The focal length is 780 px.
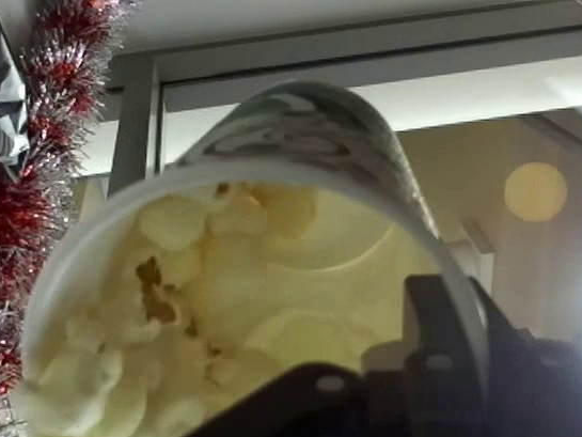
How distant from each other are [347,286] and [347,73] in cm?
127.1

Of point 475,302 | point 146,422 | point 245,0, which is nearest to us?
point 475,302

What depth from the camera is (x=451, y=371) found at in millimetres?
123

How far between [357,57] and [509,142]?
83.80 inches

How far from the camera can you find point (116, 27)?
2.934ft

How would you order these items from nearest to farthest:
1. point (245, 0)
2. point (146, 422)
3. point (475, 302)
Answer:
point (475, 302) → point (146, 422) → point (245, 0)

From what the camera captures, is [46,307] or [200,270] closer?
[46,307]

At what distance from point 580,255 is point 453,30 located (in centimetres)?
275.9

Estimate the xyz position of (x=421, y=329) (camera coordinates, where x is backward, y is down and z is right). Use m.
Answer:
(-0.142, 0.020, 0.024)

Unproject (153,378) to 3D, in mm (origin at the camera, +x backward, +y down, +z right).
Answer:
(-176, 36, -31)

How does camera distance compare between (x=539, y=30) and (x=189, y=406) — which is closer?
(x=189, y=406)

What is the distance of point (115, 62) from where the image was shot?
137.8 cm

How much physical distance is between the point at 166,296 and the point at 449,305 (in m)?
0.07

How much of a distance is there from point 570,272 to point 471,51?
278.1 centimetres

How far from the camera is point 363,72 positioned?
1.43 metres

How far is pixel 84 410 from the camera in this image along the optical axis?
161 mm

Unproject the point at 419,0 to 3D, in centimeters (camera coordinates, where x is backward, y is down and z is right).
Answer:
(-144.4, -40.0, 23.6)

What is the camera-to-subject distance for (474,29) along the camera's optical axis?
1462 millimetres

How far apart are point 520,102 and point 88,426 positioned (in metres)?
1.48

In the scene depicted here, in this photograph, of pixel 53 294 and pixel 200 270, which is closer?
pixel 53 294

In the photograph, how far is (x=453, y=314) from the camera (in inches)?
5.73

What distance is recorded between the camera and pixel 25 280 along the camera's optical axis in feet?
1.39

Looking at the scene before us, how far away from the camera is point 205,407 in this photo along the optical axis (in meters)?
0.18
